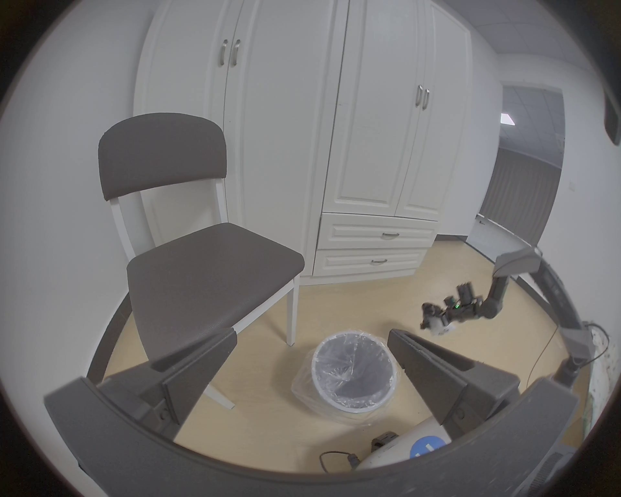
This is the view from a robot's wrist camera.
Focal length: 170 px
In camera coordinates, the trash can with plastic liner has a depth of 17 in.
